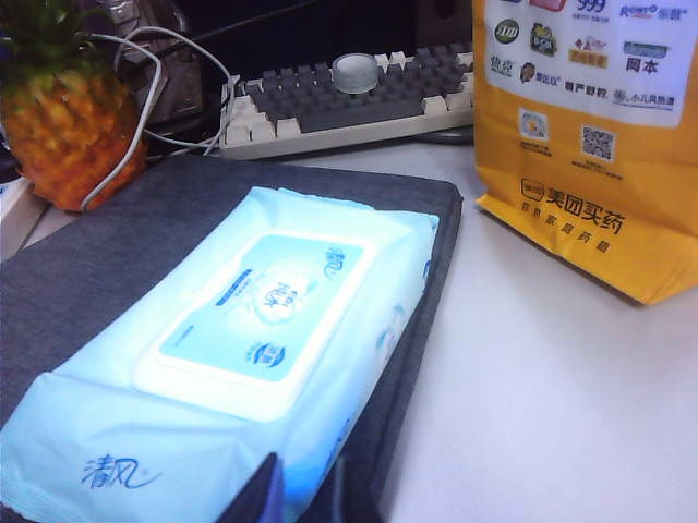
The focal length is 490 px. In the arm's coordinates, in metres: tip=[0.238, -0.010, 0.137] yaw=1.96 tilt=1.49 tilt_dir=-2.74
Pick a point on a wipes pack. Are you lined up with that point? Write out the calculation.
Wipes pack: at (235, 360)
Going straight down, the gripper lands: below the image
Gap right in the image ≈ -0.048 m
Gap up in the image ≈ 0.084 m
Image right, in the arm's axes = (cos(yaw), sin(yaw)) = (cos(1.96), sin(1.96)) = (-0.379, 0.925)
Image up, in the arm's axes = (-sin(yaw), cos(yaw)) = (-0.925, -0.379)
Move = gap right * image right + gap up * image up = -0.048 * (-0.379, 0.925) + 0.084 * (-0.925, -0.379) = (-0.060, -0.076) m
New position = tip + move = (0.238, -0.010) + (-0.060, -0.076) = (0.178, -0.086) m
Length of the move = sqrt((-0.060)^2 + (-0.076)^2) = 0.097 m
Lined up (within 0.02 m)? 0.097 >= 0.02, so no
